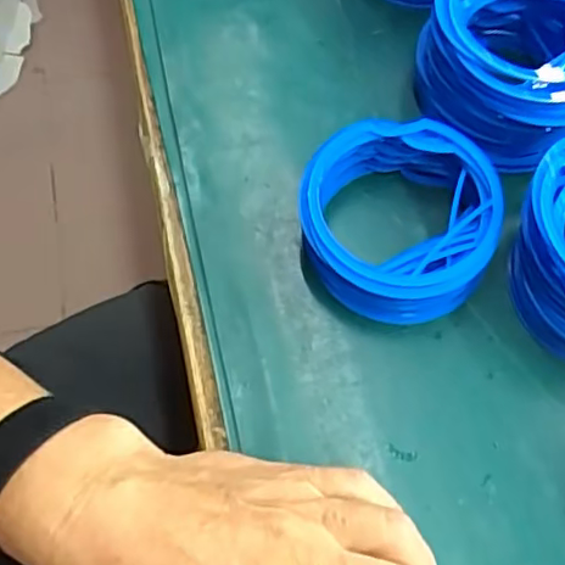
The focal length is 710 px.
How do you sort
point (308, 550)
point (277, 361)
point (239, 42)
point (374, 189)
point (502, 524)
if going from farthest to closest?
1. point (239, 42)
2. point (374, 189)
3. point (277, 361)
4. point (502, 524)
5. point (308, 550)

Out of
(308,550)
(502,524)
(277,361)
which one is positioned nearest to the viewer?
(308,550)

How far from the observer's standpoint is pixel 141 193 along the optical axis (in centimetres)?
138.5

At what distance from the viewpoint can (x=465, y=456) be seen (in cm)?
32.4

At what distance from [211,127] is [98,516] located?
0.217 metres

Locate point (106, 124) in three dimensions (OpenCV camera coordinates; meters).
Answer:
(-0.331, -0.301, 1.355)

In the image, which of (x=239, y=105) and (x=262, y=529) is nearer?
(x=262, y=529)

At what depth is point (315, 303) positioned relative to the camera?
1.172 feet

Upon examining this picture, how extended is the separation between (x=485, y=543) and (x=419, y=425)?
5.7 cm

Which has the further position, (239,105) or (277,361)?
(239,105)

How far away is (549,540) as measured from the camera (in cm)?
30.7

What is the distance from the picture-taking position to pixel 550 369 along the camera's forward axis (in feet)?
1.124

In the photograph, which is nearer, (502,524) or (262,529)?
(262,529)

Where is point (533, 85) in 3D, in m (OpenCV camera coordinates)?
(0.126, -0.099, 0.340)

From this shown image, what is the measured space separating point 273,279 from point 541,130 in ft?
0.522

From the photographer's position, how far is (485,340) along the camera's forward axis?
1.120ft

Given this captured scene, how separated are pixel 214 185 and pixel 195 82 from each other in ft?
0.245

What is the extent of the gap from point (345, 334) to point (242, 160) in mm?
112

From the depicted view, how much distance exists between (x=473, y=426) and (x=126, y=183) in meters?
1.151

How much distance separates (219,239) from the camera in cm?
37.6

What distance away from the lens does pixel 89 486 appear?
0.908ft

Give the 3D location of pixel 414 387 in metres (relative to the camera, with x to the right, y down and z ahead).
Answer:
(0.064, 0.050, 0.336)

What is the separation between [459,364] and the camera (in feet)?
1.110
